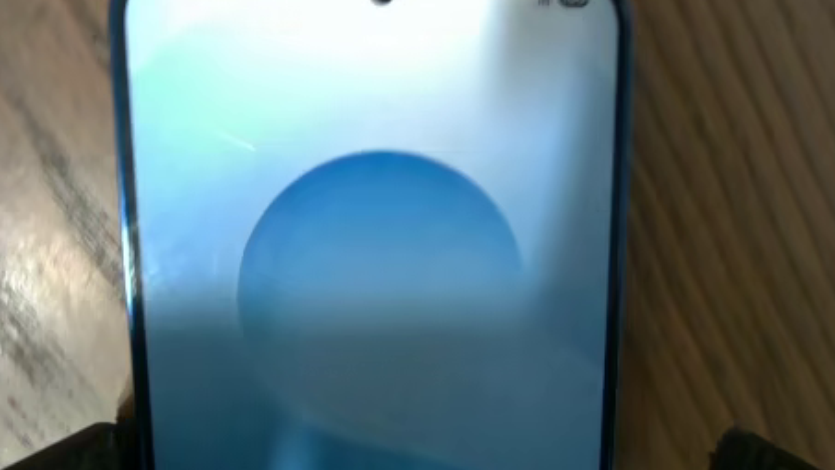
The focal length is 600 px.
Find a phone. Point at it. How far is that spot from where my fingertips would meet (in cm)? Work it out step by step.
Where the fingertips would meet: pixel (419, 461), depth: about 9.5 cm
Phone: pixel (373, 100), depth: about 8.8 cm
Ahead = object depth - fingertip depth = 8.8 - 9.5 = -0.7 cm
Right of the fingertips: about -0.7 cm
Down from the fingertips: about -5.5 cm
Distance = sqrt(ahead^2 + right^2 + down^2) = sqrt((-0.7)^2 + (-0.7)^2 + (-5.5)^2) = 5.6 cm
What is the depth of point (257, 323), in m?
0.090
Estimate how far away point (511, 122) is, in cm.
9.1
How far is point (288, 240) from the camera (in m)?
0.088
